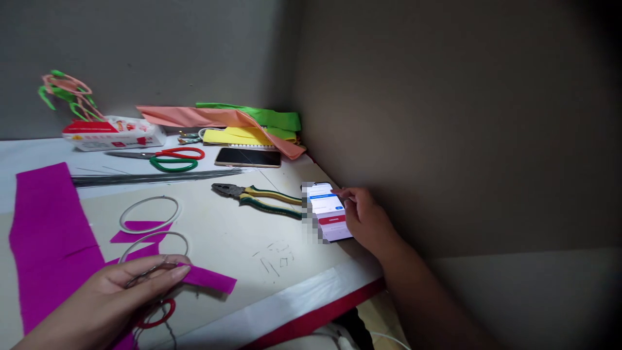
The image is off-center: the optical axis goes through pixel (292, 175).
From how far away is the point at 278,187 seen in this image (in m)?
0.343

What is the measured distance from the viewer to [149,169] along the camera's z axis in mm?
349

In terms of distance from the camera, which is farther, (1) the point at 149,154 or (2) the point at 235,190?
(1) the point at 149,154

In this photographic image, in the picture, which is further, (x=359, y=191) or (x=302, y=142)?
(x=302, y=142)

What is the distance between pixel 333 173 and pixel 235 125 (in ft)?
1.206

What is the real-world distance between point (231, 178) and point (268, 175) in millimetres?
87

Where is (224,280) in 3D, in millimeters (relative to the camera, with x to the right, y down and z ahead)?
(-76, 155, 168)

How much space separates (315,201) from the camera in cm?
32.4

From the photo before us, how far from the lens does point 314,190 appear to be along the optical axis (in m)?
0.338

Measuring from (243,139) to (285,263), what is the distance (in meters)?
0.420

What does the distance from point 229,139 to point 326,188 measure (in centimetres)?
33.7

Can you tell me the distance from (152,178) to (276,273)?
1.178 feet

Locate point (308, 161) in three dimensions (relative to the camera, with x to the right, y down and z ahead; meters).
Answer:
(0.047, -0.054, 0.443)

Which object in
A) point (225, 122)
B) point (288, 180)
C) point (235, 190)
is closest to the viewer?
point (235, 190)

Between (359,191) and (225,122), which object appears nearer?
(359,191)

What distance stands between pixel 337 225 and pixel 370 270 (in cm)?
9.7

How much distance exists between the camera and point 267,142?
47.5 centimetres

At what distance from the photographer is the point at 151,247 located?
0.229 meters

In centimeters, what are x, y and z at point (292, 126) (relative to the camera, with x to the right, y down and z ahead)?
(-0.1, -19.2, 45.1)

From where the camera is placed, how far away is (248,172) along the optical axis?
0.375 m

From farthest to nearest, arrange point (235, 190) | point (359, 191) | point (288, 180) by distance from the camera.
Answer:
point (288, 180), point (235, 190), point (359, 191)

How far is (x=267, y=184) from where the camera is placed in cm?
34.9

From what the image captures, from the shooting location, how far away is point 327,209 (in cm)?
31.0
